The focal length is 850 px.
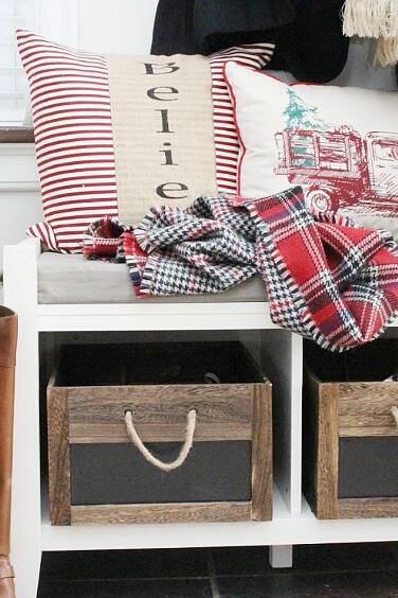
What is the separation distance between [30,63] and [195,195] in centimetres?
39

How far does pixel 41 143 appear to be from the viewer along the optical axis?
1.53m

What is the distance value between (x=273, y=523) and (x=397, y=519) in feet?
0.62

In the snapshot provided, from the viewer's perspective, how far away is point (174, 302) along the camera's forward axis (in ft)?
4.04

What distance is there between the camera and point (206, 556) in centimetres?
147

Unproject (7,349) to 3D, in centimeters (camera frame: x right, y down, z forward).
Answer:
(-25, 7, 113)

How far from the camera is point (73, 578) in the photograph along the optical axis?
1385mm

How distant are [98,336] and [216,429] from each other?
586 mm

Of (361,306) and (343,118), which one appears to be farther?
(343,118)

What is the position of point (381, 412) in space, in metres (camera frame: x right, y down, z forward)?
(0.27, 0.17, 1.26)

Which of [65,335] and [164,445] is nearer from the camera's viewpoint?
[164,445]

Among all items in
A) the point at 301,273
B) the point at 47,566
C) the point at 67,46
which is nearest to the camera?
the point at 301,273

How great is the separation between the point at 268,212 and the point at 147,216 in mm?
191

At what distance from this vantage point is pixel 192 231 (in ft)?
4.10

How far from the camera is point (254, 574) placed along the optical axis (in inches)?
55.3

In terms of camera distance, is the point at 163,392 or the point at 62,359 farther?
the point at 62,359

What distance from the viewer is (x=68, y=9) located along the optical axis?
182 centimetres

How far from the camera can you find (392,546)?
1.51 metres

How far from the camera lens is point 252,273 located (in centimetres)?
122

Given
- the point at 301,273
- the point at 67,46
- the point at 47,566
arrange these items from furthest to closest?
the point at 67,46 → the point at 47,566 → the point at 301,273

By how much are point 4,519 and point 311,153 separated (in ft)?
2.64

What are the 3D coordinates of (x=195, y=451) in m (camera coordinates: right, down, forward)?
(-0.01, 0.22, 1.25)

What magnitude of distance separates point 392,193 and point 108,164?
20.1 inches
